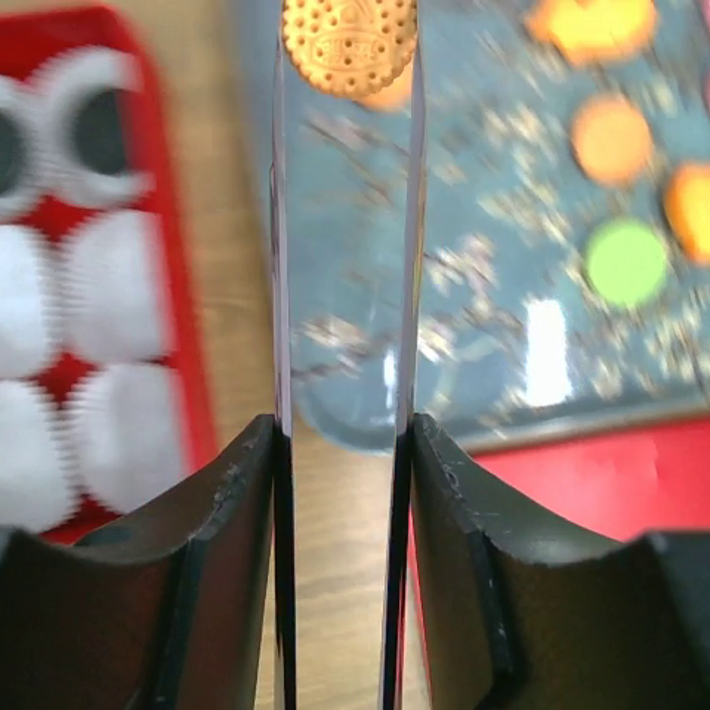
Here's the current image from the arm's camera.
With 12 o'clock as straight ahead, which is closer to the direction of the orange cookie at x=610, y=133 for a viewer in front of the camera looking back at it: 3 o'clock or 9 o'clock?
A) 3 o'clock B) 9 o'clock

B) 9 o'clock

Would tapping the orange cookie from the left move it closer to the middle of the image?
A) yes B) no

B) no

